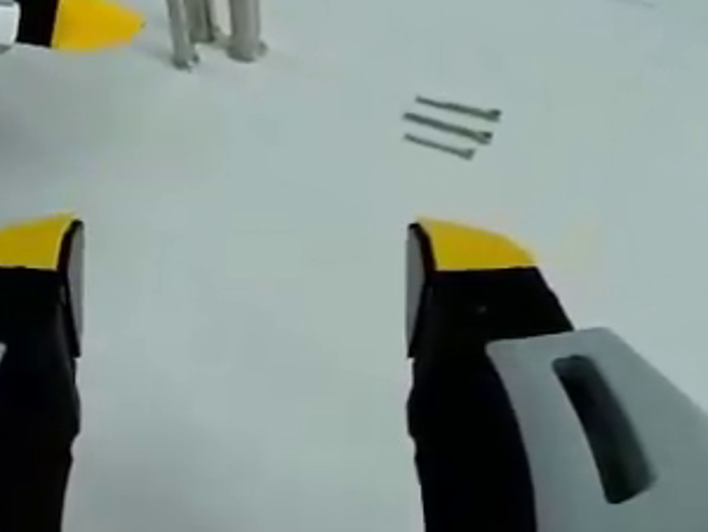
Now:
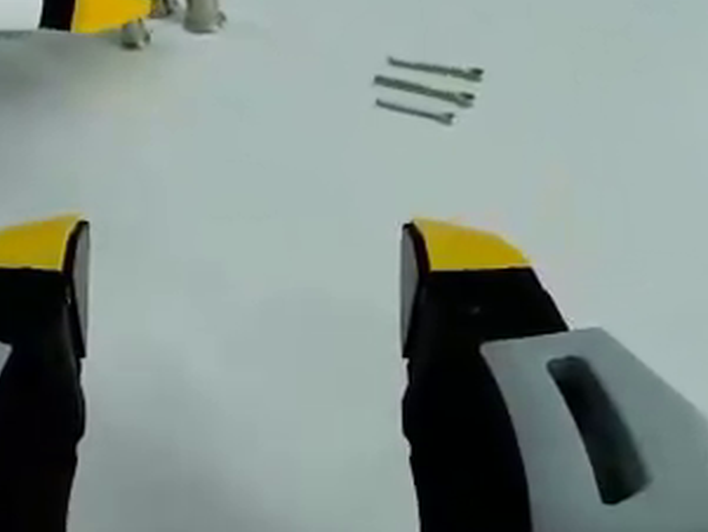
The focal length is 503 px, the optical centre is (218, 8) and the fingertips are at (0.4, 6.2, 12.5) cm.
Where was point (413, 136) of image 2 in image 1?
[434, 168]
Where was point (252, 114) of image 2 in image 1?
[290, 140]
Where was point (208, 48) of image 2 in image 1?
[247, 75]
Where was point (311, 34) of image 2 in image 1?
[344, 68]
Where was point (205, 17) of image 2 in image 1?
[247, 46]
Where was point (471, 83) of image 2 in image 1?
[490, 122]
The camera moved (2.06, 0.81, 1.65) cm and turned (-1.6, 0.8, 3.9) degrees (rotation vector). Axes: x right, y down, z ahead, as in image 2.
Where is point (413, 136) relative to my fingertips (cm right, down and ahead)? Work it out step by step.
Match in image 1: (434, 168)
Lens distortion: too large to triangulate
Depth ~ 21.0 cm
Right of the camera ~ 8.8 cm
Down from the camera ~ 5.8 cm
From the fingertips = (right, down, depth) - fingertips = (8.8, 5.8, 21.0) - (0.4, 6.2, 12.5) = (8.4, -0.4, 8.5) cm
Between the fingers? no
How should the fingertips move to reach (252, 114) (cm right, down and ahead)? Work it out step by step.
Match in image 1: (290, 140)
Lens distortion: small
Without the rotation = (290, 140) rotated by (1.6, -0.8, -3.9) degrees = (291, 120)
Shift in x = 291 - 252 = 39 px
Pixels from centre = 291 - 218 = 73 px
Depth = (focal length * move right - pixels from centre * move ahead) / shift = (503 * 2.06 - 73 * 1.65) / 39 = (1036.18 - 120.45) / 39 = 915.73 / 39 = 23.5 cm
Right of the camera = (x - centre x) * depth / focal length = (252 - 218) * 23.5 / 503 = 1.6 cm
Down from the camera = (y - centre y) * depth / focal length = (114 - 8) * 23.5 / 503 = 5.0 cm
From the fingertips = (right, down, depth) - fingertips = (1.6, 5.0, 23.5) - (0.4, 6.2, 12.5) = (1.2, -1.2, 11.0) cm
Between the fingers? no
